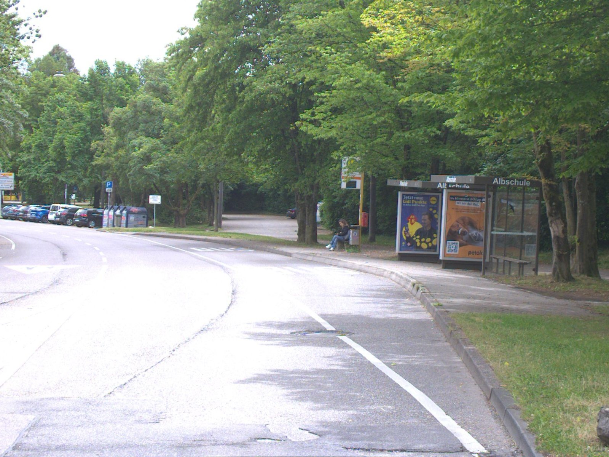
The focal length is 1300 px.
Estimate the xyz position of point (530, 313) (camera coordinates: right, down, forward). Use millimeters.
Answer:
(3366, 1260, 19464)

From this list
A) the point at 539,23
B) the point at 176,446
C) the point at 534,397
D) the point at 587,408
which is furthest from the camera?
the point at 539,23

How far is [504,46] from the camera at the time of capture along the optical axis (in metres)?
18.9

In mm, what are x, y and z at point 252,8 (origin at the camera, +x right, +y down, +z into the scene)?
(-2274, -9481, 56637)

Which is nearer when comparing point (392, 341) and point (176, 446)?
point (176, 446)

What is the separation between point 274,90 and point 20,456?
4307cm

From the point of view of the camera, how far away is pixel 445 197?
131 feet

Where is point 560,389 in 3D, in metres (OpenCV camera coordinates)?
(1.98, 1.23, 10.11)

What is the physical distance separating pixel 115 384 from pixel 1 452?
3.30m

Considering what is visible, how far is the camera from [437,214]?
3992cm

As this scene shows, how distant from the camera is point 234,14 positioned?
57.1m

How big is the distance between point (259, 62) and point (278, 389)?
141 ft

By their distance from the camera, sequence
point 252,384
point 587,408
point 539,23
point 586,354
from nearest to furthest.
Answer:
1. point 587,408
2. point 252,384
3. point 586,354
4. point 539,23

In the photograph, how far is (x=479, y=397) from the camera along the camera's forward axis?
10.9 metres

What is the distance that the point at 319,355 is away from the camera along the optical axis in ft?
46.0

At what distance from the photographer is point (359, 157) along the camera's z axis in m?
47.5

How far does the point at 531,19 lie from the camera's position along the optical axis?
60.5ft

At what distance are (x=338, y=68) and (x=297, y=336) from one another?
27976 mm

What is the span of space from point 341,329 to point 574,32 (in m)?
5.62

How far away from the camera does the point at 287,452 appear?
328 inches

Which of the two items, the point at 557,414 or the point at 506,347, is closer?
the point at 557,414

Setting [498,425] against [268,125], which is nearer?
[498,425]

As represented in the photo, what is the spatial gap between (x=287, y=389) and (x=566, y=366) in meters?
2.89
